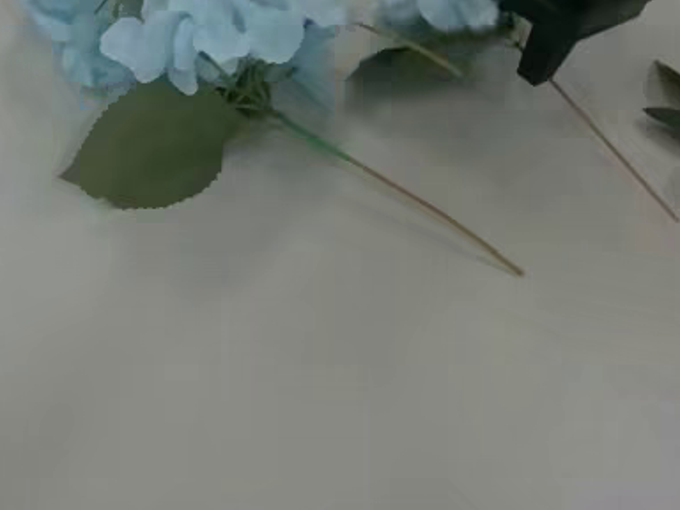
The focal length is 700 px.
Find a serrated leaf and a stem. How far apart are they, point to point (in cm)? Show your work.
Serrated leaf: at (160, 142), depth ≈ 41.5 cm
Stem: at (284, 119), depth ≈ 45.1 cm
Difference in the image plane ≈ 7.6 cm
Depth difference = 45.1 - 41.5 = 3.6 cm
Total distance = √(difference in the image plane² + depth difference²) = √(7.6² + 3.6²) = 8.4 cm
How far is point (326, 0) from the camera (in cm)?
43.6
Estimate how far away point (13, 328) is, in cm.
36.8
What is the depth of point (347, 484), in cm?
35.8
